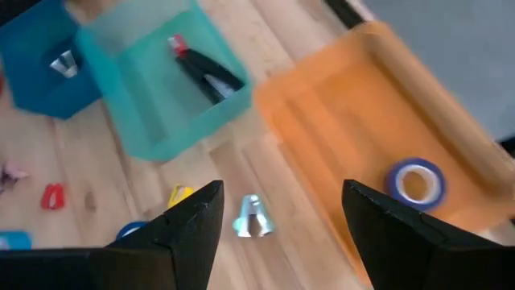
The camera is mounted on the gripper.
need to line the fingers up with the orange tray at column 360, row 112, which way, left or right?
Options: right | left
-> right
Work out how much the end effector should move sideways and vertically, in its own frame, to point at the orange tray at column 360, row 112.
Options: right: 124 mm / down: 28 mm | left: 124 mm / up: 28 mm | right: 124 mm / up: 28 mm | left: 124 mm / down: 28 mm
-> right: 124 mm / down: 28 mm
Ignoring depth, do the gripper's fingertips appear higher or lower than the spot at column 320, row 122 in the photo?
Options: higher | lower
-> lower
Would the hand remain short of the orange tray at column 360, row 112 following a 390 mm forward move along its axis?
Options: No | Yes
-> No
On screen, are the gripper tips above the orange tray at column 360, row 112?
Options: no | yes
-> no
